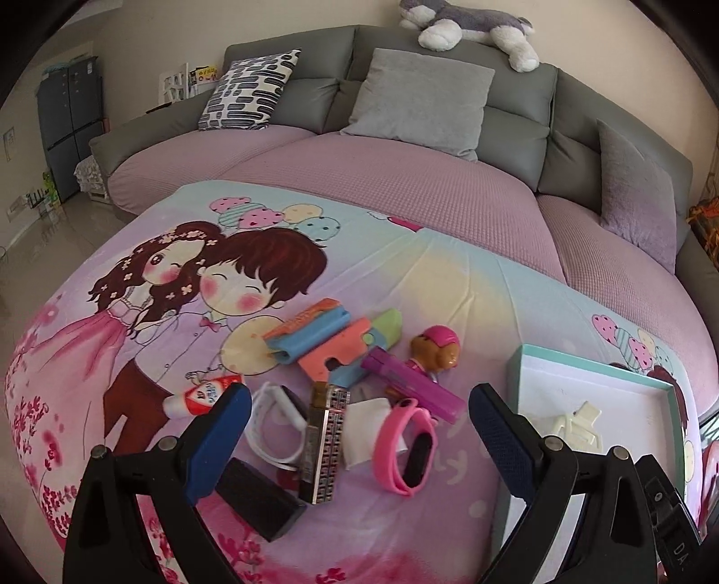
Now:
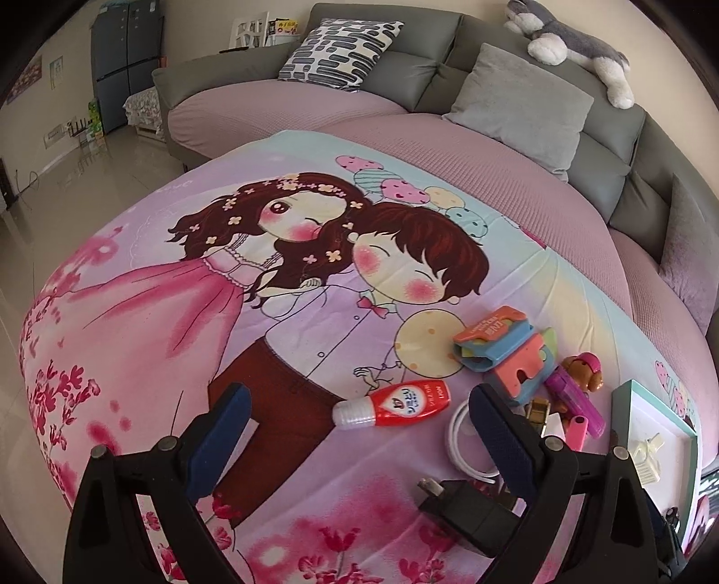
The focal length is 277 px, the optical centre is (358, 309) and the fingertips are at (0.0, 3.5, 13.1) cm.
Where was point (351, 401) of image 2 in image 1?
[175, 396]
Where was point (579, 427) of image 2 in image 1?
[402, 411]
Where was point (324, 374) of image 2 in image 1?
[167, 379]
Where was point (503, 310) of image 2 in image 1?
[320, 303]
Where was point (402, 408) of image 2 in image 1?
[204, 398]
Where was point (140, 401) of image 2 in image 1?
[69, 411]
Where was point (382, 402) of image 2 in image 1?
[190, 394]
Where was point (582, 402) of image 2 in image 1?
[414, 382]
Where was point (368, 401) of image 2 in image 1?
[182, 395]
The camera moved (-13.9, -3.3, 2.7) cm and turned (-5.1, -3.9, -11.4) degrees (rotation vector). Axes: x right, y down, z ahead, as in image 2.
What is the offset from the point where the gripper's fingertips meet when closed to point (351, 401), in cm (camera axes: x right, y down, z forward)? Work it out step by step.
Match in image 1: (175, 396)
Lens distortion: too large to triangulate
Depth by eye ≈ 16.2 cm
Right of the camera ≈ -0.4 cm
Down from the camera ≈ 5.6 cm
Offset = (right, down, depth) - fingertips = (-0.4, 5.6, 16.2) - (0.0, 3.5, 13.1) = (-0.4, 2.1, 3.1) cm
Is that point where the fingertips would close? no
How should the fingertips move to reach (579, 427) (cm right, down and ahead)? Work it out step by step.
Match in image 1: (402, 411)
Lens distortion: too large to triangulate
Depth by eye ≈ 14.1 cm
Right of the camera ≈ 16.3 cm
Down from the camera ≈ 8.7 cm
Offset = (right, down, depth) - fingertips = (16.3, 8.7, 14.1) - (0.0, 3.5, 13.1) = (16.3, 5.2, 1.0) cm
Is that point where the fingertips would close? no
